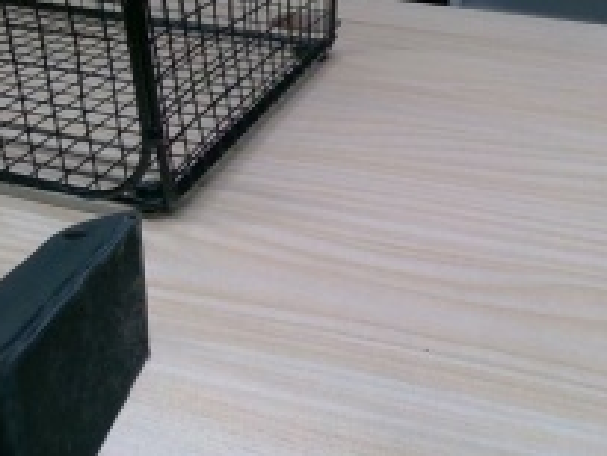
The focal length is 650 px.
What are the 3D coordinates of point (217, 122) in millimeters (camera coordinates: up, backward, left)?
(50, -306, 40)

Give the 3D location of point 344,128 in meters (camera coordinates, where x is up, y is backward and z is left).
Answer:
(0.048, -0.309, -0.020)

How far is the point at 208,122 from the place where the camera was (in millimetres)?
310

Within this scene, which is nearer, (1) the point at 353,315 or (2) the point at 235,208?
(1) the point at 353,315

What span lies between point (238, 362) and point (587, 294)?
0.116 m

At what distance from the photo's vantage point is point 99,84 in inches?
13.46

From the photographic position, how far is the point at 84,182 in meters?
0.261

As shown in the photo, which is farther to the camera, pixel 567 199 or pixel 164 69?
pixel 164 69

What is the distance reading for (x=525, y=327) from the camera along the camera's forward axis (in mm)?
198

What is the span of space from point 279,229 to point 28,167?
0.113 meters

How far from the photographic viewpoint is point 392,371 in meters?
0.183

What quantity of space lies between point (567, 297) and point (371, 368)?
2.90 inches

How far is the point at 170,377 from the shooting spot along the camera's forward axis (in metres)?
0.182

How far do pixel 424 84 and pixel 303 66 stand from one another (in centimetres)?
6.9

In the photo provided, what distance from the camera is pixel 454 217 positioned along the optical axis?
24.7 centimetres

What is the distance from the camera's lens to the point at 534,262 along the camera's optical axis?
22.4 cm

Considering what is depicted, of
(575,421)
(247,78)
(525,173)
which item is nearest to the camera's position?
(575,421)
